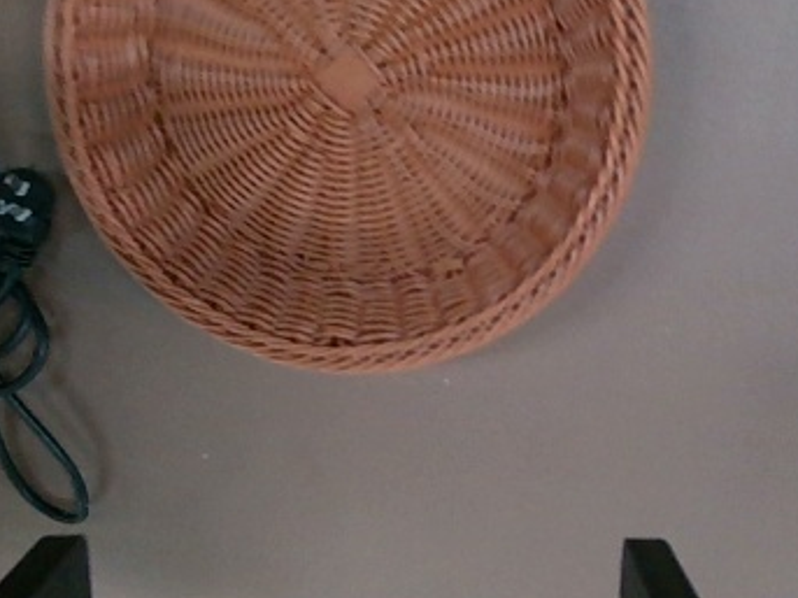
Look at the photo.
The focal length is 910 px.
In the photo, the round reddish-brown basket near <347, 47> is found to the left of the gripper.
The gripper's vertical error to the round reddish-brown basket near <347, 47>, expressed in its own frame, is 11.1 centimetres up.
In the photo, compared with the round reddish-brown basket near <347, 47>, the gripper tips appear lower.
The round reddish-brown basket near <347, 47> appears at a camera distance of 46.6 centimetres.
